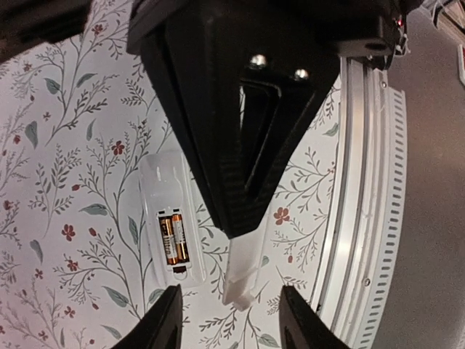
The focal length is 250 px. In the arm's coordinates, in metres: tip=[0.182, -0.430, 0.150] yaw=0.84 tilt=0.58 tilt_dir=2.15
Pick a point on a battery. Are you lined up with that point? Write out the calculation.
Battery: pixel (179, 235)
Spot straight below the gripper: (226, 289)
Gap right in the picture ≈ -0.025 m
Gap up in the picture ≈ 0.008 m
Picture right, in the arm's axes = (cos(yaw), sin(yaw)) = (cos(0.84), sin(0.84)) = (0.667, 0.745)
Picture up, in the arm's axes = (-sin(yaw), cos(yaw)) = (-0.745, 0.667)
Move = gap right × picture right + gap up × picture up = -0.025 × (0.667, 0.745) + 0.008 × (-0.745, 0.667) = (-0.023, -0.013) m
Goal = tip + move = (0.182, -0.430) + (-0.023, -0.013) = (0.159, -0.443) m
Length of the move = √((-0.023)² + (-0.013)²) = 0.026 m
Lined up (within 0.02 m)? 0.026 ≥ 0.02, so no
